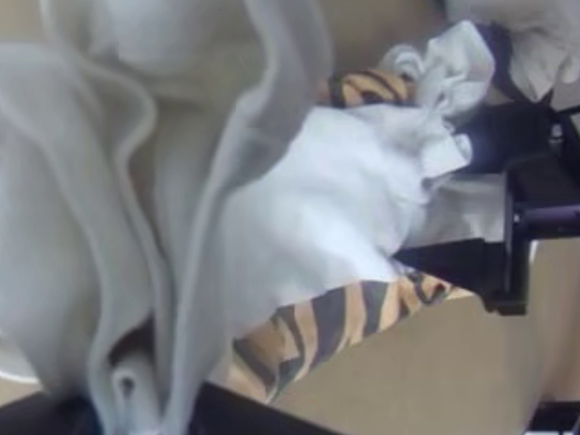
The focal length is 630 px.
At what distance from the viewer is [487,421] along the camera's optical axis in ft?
1.820

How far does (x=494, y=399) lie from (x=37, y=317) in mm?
558

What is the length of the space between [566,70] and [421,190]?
409 millimetres

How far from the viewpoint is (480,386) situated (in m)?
0.549

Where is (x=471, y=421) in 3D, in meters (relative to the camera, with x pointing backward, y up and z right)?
(-0.531, -0.177, 0.169)

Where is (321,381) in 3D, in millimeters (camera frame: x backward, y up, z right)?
(-393, -103, 22)

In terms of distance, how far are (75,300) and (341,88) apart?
0.338m

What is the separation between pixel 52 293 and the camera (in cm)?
9.2

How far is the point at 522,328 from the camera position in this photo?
63.3cm

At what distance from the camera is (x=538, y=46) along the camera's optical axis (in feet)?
2.149

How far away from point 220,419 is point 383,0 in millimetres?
518

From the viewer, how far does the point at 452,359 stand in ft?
1.693

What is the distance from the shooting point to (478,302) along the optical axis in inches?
22.19

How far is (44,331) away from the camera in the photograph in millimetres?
91

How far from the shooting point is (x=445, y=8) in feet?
2.011

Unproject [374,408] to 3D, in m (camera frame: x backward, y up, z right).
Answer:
(-0.430, -0.132, 0.063)
